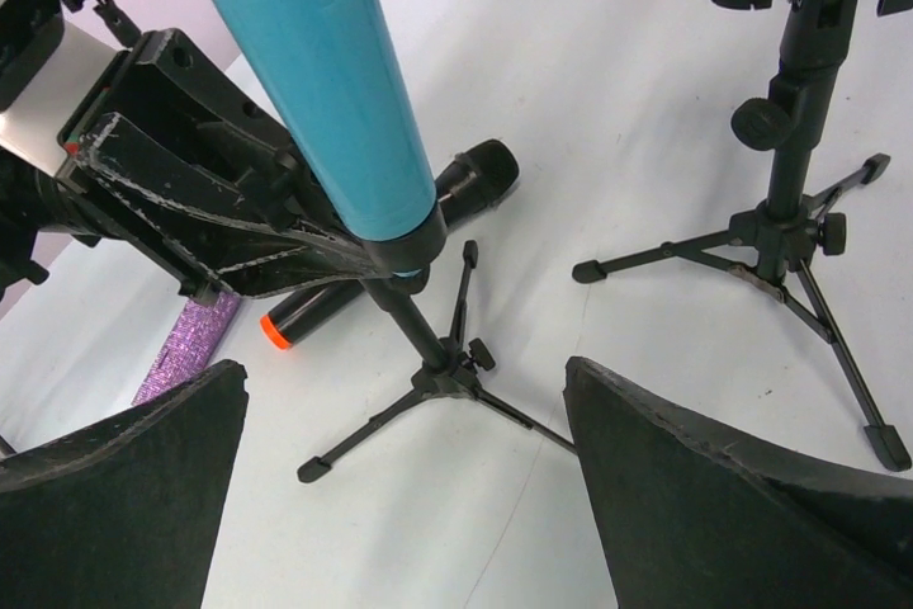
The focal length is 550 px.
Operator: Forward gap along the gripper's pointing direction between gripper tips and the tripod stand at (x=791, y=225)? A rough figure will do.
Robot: 5 inches.
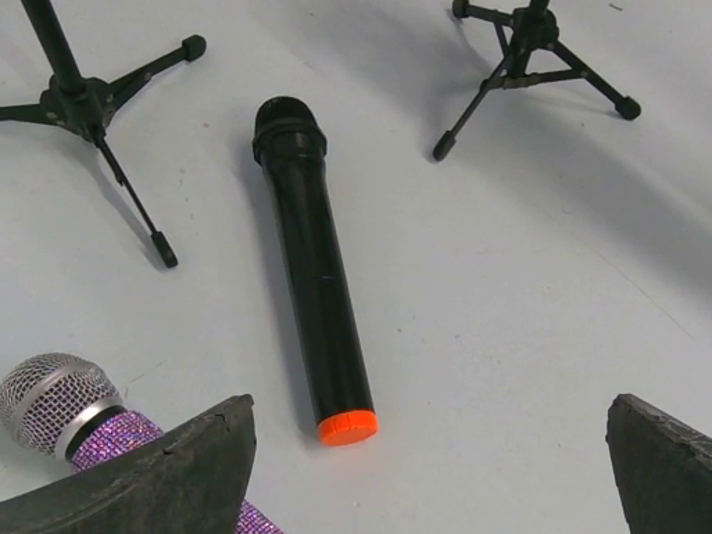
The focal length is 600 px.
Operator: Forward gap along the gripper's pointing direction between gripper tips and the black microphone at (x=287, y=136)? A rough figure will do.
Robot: 11 inches.
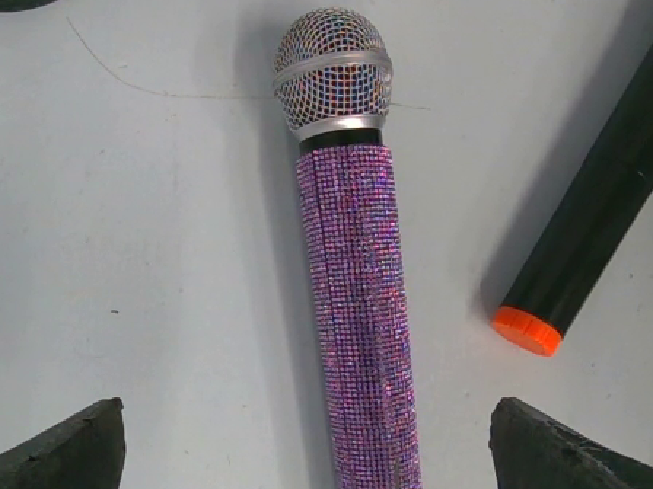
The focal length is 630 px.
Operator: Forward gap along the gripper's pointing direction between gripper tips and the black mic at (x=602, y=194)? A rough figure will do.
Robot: 6 inches.
